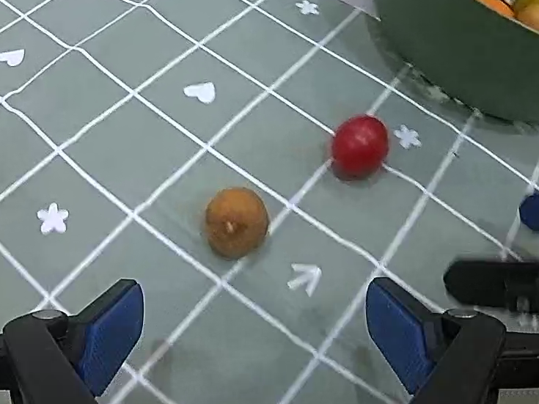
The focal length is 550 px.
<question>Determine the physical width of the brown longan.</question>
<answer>Around 2.6 cm.</answer>
